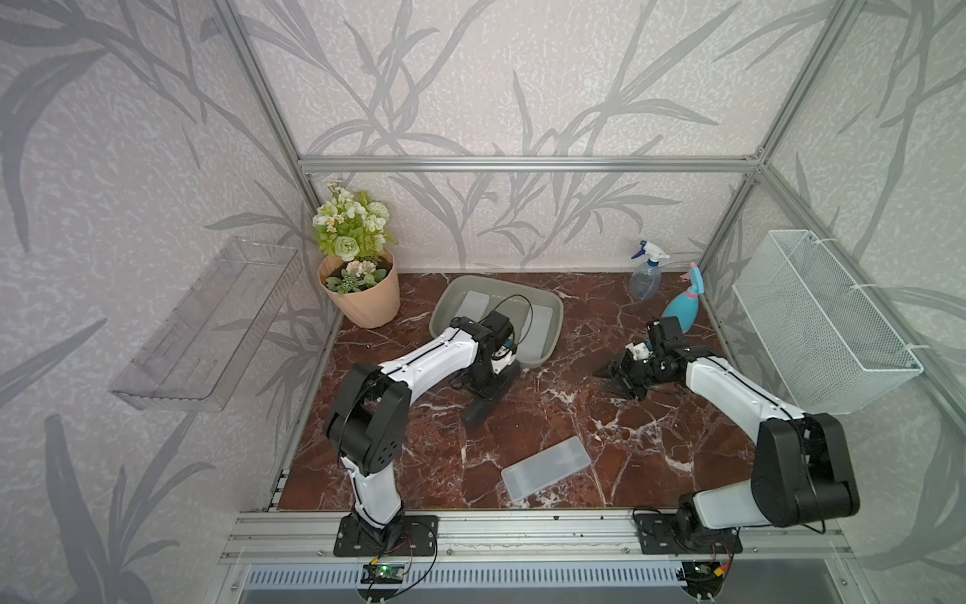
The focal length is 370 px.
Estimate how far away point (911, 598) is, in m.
0.627
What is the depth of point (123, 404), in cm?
54.9
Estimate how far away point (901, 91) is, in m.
0.642
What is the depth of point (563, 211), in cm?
111.0
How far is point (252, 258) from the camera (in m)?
0.807
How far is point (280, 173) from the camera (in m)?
0.924
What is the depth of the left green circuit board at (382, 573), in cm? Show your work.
Endpoints: (362, 573), (403, 573)
Actual span ≈ 8.1 cm
Apparent span = 403 - 362 = 41 px
Depth = focal length × actual span / apparent span = 370 × 8.1 / 41 = 73.1 cm
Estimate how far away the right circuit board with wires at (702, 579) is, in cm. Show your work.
Endpoints: (679, 579), (725, 579)
Actual span ≈ 8.6 cm
Apparent span = 725 - 679 = 46 px
Depth = focal length × actual span / apparent span = 370 × 8.6 / 46 = 69.2 cm
